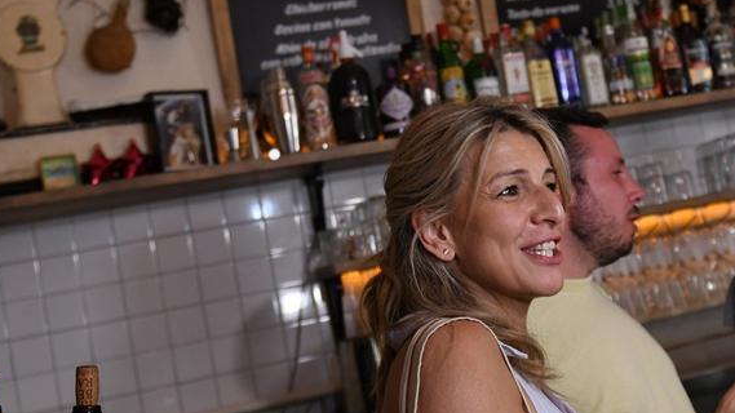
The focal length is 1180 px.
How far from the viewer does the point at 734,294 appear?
255cm

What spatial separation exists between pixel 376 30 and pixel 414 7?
15cm

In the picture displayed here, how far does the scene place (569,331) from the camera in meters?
2.10

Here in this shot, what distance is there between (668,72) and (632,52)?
15 cm

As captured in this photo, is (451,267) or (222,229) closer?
(451,267)

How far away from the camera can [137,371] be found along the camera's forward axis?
12.5ft

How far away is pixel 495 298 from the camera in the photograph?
1689 mm

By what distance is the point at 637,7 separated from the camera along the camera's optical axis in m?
4.17

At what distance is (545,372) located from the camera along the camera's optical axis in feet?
5.34

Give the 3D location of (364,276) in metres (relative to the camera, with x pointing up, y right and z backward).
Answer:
(-0.22, 0.00, -3.76)

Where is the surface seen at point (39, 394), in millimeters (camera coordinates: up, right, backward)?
(-572, -990, -3777)

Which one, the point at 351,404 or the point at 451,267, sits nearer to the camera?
the point at 451,267

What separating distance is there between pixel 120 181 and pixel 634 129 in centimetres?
178

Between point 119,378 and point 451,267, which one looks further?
point 119,378

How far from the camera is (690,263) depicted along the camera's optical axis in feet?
12.2

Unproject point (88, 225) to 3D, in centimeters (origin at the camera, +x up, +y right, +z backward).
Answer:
(-6, -87, -386)

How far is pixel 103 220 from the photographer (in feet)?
12.7

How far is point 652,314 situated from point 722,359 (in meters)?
0.25

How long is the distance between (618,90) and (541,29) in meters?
0.34

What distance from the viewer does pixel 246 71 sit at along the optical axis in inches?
154

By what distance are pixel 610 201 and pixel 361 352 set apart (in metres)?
1.25
